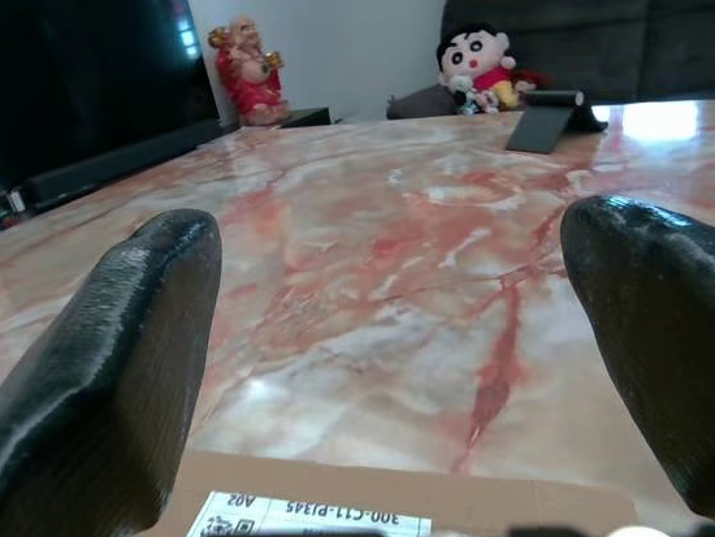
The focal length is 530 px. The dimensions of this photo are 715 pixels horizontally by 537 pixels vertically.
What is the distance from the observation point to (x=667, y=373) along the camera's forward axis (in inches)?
2.90

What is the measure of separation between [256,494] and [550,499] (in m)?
0.119

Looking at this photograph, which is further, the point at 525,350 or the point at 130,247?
the point at 525,350

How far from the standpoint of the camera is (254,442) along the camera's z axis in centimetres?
25.6

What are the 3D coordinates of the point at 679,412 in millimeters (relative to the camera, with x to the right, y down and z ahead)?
(44, 20, 73)

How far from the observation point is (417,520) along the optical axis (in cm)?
19.7

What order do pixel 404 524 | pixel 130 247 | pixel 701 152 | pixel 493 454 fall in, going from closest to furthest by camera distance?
pixel 130 247, pixel 404 524, pixel 493 454, pixel 701 152

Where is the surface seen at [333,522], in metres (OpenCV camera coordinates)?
(-0.010, 0.098, 0.201)

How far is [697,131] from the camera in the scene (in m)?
0.581

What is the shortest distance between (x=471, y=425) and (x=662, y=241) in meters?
0.187

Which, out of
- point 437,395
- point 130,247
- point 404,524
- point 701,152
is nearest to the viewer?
point 130,247

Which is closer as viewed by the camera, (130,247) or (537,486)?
(130,247)

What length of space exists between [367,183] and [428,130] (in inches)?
9.56

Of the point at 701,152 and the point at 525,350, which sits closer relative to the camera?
the point at 525,350

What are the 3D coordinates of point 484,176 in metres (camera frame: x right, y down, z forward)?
(0.134, -0.099, 0.560)

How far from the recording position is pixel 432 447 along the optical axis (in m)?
0.236

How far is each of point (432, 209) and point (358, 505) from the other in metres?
0.332

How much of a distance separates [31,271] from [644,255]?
1.970 feet

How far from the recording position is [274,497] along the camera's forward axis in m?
0.219

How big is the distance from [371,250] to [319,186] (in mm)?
220

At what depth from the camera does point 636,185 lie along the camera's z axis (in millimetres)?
473

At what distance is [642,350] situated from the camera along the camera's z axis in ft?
0.258

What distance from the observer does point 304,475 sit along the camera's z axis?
231 millimetres
